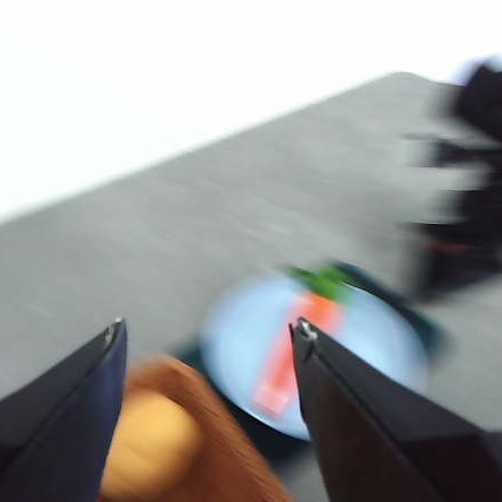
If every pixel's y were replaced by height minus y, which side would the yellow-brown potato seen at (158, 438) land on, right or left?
Left
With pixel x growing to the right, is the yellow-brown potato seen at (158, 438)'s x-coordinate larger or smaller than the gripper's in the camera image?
Smaller
